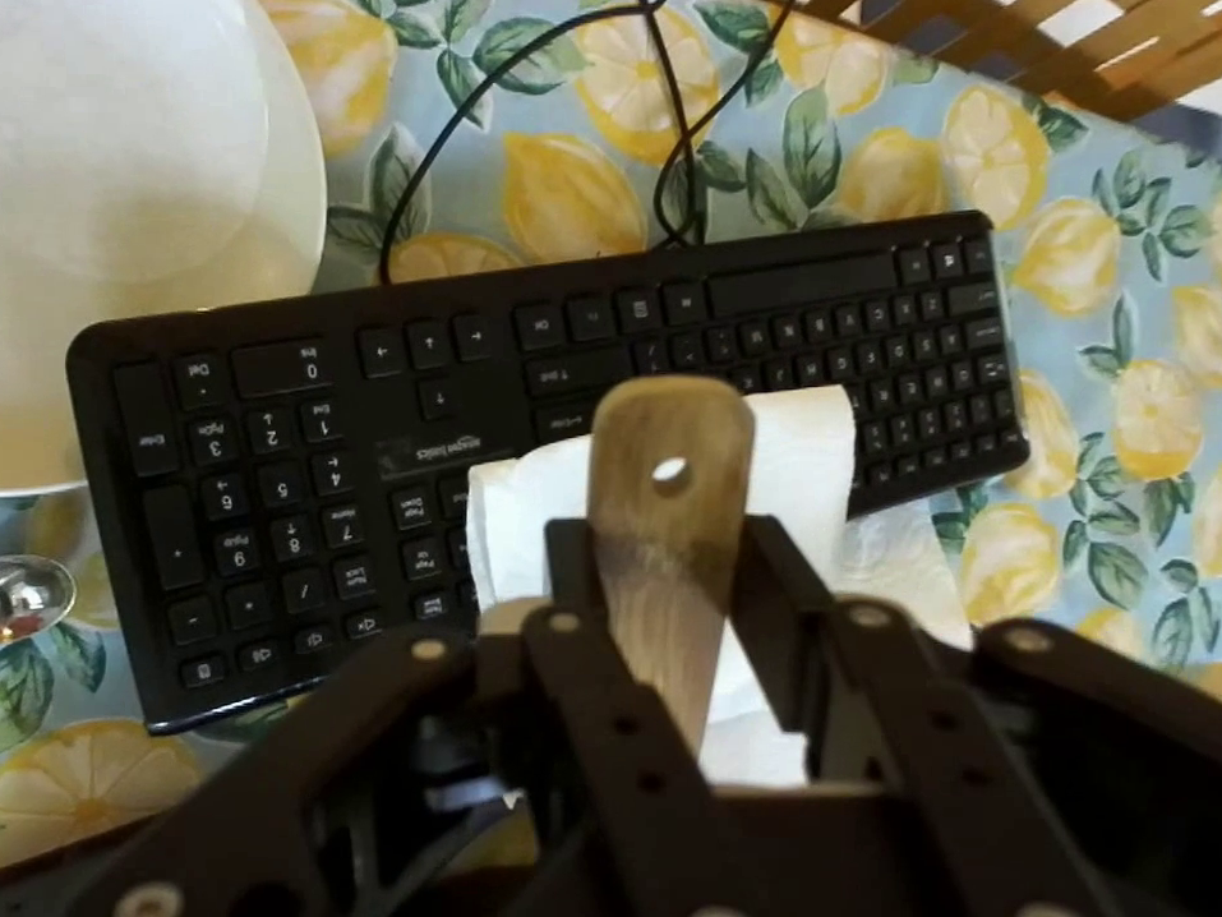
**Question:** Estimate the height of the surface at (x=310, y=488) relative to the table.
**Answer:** It's 42 mm up.

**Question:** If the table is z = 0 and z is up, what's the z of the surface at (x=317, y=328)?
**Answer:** It's 41 mm up.

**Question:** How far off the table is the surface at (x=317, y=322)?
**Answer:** Its height is 41 mm.

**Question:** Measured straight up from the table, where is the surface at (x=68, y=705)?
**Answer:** It's 0 mm up.

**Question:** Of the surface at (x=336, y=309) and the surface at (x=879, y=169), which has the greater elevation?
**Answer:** It's the surface at (x=336, y=309).

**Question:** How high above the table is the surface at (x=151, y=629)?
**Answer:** It's 44 mm up.

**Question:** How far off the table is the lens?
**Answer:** The camera is at 368 mm.

